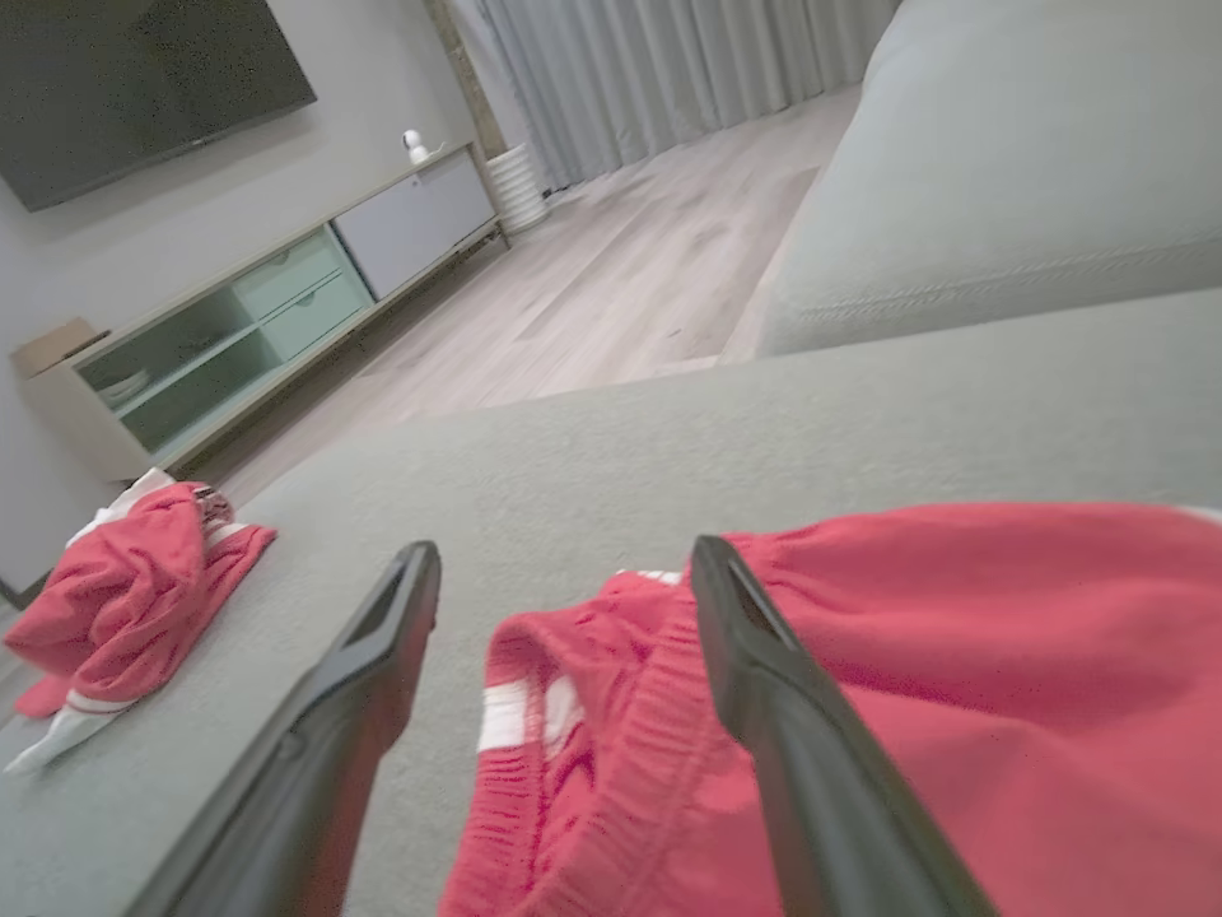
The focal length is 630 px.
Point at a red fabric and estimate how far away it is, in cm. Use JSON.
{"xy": [139, 587], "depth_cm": 33.3}
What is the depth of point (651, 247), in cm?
201.2
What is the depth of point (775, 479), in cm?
25.4
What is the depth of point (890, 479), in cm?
22.6
